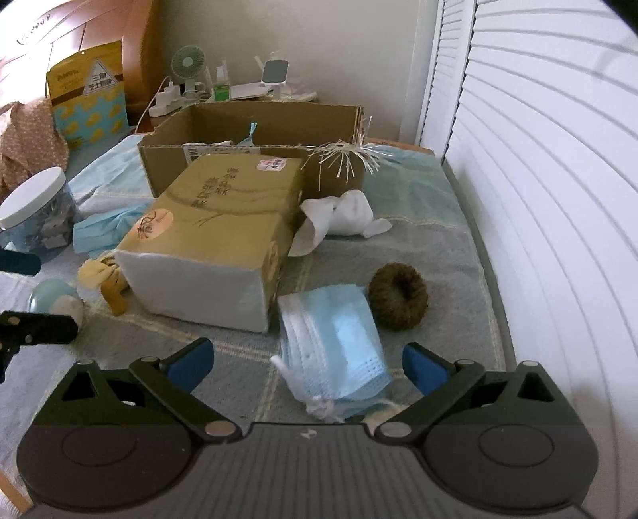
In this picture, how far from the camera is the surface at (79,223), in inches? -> 8.4 in
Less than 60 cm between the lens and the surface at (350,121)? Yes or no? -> Yes
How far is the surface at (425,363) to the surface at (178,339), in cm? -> 14.8 cm
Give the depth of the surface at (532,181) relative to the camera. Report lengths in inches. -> 7.2 in
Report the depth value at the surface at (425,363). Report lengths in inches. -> 4.2 in
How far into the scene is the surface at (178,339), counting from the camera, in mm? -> 178 mm
